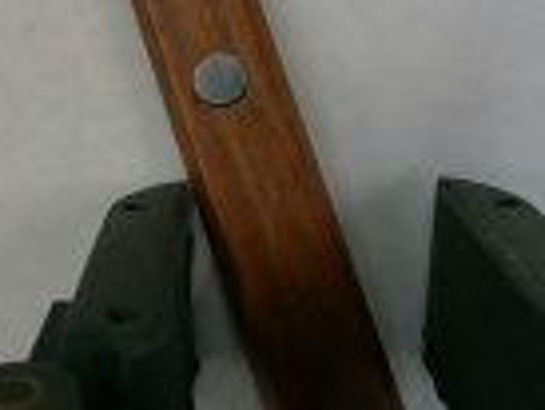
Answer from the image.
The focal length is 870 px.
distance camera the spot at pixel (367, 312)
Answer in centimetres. 10.2 centimetres or so.
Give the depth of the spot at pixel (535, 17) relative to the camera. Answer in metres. Estimated at 0.110 metres.
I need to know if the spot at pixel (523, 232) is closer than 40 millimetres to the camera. no
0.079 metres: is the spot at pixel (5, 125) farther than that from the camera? yes
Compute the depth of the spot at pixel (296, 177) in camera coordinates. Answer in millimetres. The camera is 99 millimetres from the spot at pixel (296, 177).
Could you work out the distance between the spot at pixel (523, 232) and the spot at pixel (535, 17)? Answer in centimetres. The distance is about 3.9 centimetres.
